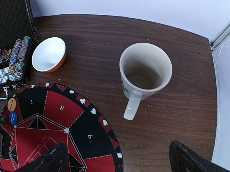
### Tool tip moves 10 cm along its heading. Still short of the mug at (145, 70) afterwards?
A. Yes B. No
A.

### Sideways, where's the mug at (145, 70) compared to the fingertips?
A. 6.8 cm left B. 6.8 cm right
B.

